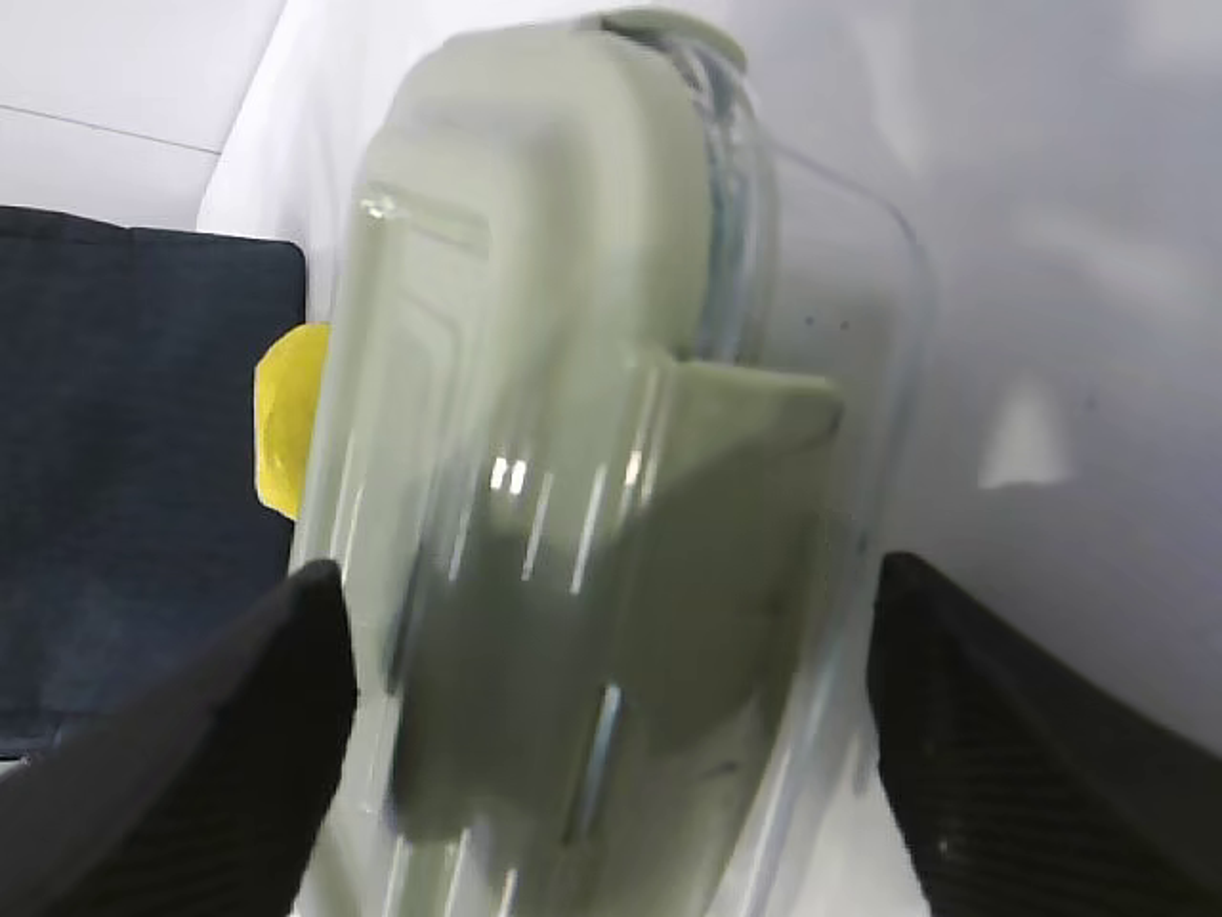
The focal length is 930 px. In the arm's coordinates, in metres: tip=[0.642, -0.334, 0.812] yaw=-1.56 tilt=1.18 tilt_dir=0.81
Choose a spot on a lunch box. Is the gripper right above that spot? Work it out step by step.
Lunch box: pixel (575, 480)
Going straight down, the gripper lands at: (606, 620)
Error right in the image ≈ 0.027 m, after correcting for the viewing angle (in raw pixels, the point is left of the landing spot)
Error up in the image ≈ 0.012 m
Image right, in the arm's axes = (cos(yaw), sin(yaw)) = (cos(-1.56), sin(-1.56)) = (0.011, -1.000)
Image up, in the arm's axes = (-sin(yaw), cos(yaw)) = (1.000, 0.011)
Move = error right × image right + error up × image up = 0.027 × (0.011, -1.000) + 0.012 × (1.000, 0.011) = (0.012, -0.027) m
Goal = tip + move = (0.642, -0.334) + (0.012, -0.027) = (0.654, -0.361) m
Length of the move = √(0.012² + (-0.027)²) = 0.030 m
Lined up (within 0.02 m)? 0.030 ≥ 0.02, so no
